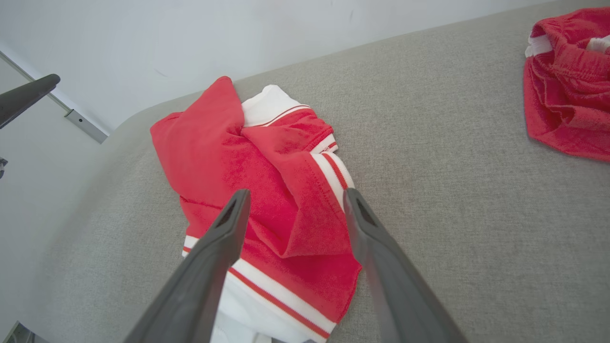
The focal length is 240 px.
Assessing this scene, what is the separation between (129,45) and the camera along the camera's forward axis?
2.068 feet

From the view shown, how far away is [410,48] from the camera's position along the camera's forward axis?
12.09 inches

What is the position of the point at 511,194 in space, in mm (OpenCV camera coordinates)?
(140, 16, 154)

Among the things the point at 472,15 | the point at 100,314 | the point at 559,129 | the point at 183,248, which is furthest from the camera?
the point at 472,15

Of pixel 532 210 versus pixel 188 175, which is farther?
pixel 188 175

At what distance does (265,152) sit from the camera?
0.19m

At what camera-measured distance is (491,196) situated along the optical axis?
0.16 m

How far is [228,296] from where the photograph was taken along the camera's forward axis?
0.16 meters

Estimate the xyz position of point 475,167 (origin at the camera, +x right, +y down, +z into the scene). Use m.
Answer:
(0.127, -0.002, 0.172)

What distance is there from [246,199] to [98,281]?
0.952ft

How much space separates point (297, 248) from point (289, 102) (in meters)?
0.21

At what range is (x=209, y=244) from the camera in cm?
7.6

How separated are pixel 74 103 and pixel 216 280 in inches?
48.12

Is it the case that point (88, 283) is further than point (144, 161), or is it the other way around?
point (144, 161)

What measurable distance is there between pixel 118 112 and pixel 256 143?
0.95m

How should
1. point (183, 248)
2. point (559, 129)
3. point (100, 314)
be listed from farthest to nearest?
point (100, 314), point (183, 248), point (559, 129)

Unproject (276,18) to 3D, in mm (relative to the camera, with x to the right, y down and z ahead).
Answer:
(-62, -332, 504)

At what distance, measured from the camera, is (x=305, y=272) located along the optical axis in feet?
0.49

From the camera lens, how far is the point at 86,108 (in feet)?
2.89

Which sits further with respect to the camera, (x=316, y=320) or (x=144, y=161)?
(x=144, y=161)

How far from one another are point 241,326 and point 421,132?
0.21 metres

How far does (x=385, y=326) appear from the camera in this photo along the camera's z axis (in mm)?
62

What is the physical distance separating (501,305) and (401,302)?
11.3cm
